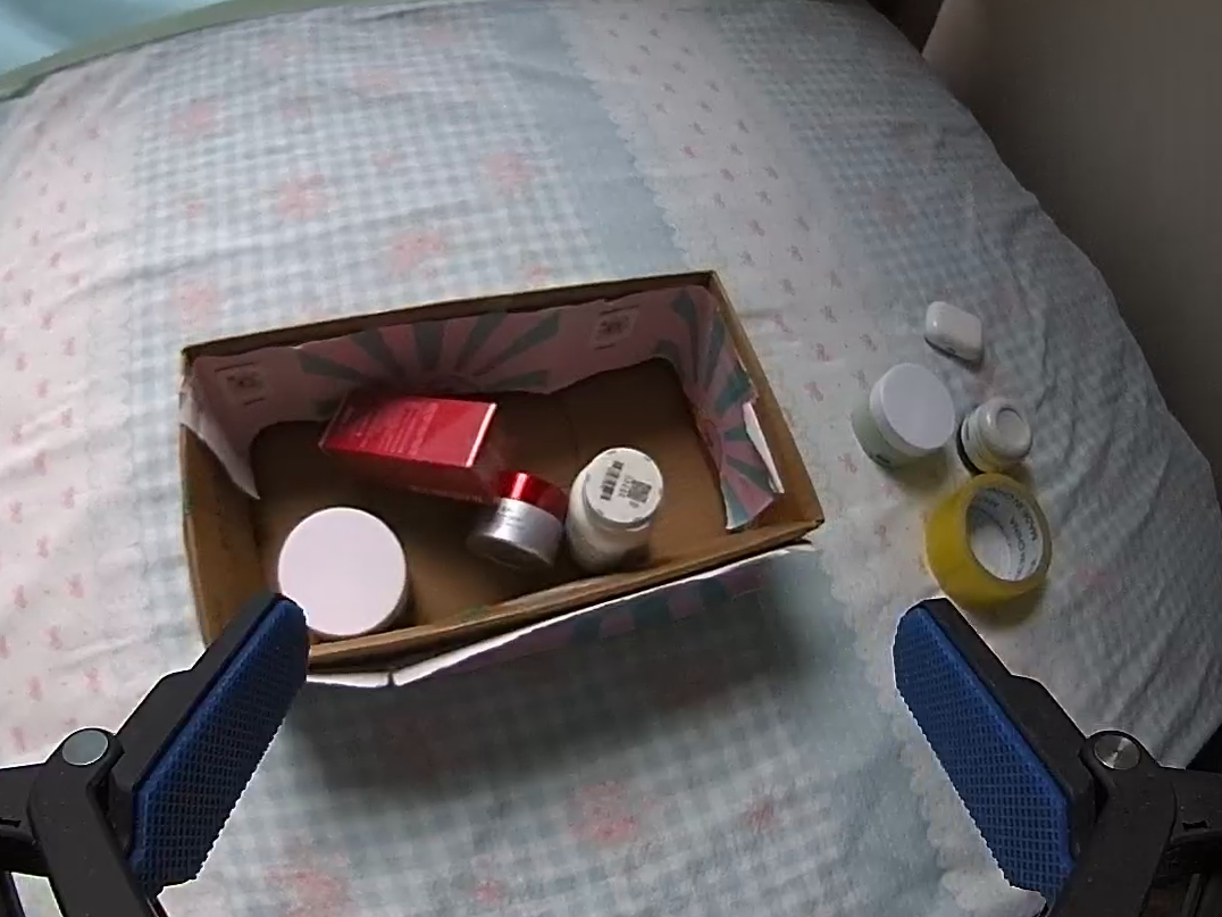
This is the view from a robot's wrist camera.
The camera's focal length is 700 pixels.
Q: In the camera image, the yellow tape roll is absent from which side of the white lid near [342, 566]: left or right? Format: JSON
A: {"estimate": "left"}
Q: In a per-half count of items, which half's total, left or right, does the white lid add to? Format: JSON
A: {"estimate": "left"}
Q: If this photo were flipped left-to-right, on which side would the yellow tape roll appear, right or left? Format: JSON
A: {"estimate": "left"}
